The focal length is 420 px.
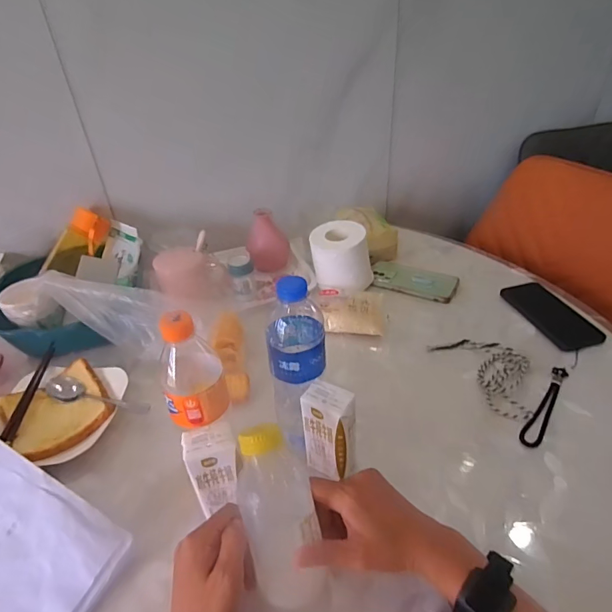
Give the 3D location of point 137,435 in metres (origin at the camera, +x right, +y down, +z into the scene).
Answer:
(-0.210, 0.161, 0.528)

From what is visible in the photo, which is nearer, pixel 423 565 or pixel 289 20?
pixel 423 565

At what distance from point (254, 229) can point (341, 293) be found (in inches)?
8.43

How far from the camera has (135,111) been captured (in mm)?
727

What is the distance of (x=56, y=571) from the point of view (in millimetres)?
397

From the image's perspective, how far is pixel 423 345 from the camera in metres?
0.65

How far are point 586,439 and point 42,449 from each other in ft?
2.13

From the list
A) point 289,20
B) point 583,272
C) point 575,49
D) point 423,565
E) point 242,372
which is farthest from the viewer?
point 575,49

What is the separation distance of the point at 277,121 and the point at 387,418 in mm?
553

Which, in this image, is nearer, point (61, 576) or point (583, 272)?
point (61, 576)

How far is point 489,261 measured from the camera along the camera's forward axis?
79.6cm

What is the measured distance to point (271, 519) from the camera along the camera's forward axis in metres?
0.36

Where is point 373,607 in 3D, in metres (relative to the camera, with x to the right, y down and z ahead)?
(0.060, 0.269, 0.378)

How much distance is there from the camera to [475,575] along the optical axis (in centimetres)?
34.2

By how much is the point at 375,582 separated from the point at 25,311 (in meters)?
0.57

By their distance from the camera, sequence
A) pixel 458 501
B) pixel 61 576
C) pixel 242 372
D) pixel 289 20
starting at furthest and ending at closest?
1. pixel 289 20
2. pixel 242 372
3. pixel 458 501
4. pixel 61 576

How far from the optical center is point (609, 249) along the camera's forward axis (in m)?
0.74

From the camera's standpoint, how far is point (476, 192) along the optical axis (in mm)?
986

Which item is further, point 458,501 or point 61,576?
point 458,501

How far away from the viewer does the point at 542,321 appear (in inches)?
25.96

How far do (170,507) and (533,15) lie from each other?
1.07 metres

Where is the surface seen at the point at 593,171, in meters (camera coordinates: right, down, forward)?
(0.524, -0.246, 0.774)

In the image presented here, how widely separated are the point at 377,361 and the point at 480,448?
0.18 metres
